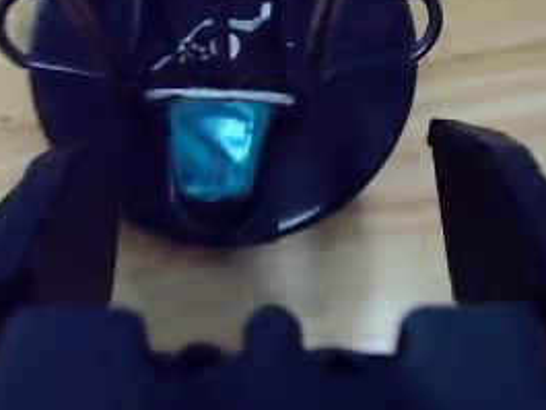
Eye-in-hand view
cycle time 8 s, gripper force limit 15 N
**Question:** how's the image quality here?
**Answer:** It's blurry and low-res, with the dark areas losing most of their detail.

**Question:** From the camera's point of view, is the spot at (289,240) more than 0.07 m away? Answer yes or no.
**Answer:** yes

**Question:** How far is the spot at (19,97) from where the picture was taken? Roughly is fine.
**Answer:** 0.18 m

**Question:** Which is closer to where the photo was taken from, the spot at (353,262) or the spot at (7,44)?
**Answer:** the spot at (7,44)

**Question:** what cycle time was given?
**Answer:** The cycle time given was 8 s.

**Question:** Okay, the spot at (528,79) versus the blue capsule at pixel (215,147): which one's closer to the camera?
**Answer:** the blue capsule at pixel (215,147)

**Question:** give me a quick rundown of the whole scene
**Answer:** A dark, rounded object sits on a light wood-grain surface, with a shiny teal-blue piece in its middle and thin curved parts at its sides. Dark gripper parts fill the left, right and bottom edges of the frame.

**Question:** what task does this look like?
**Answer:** Probably loading a capsule into a machine

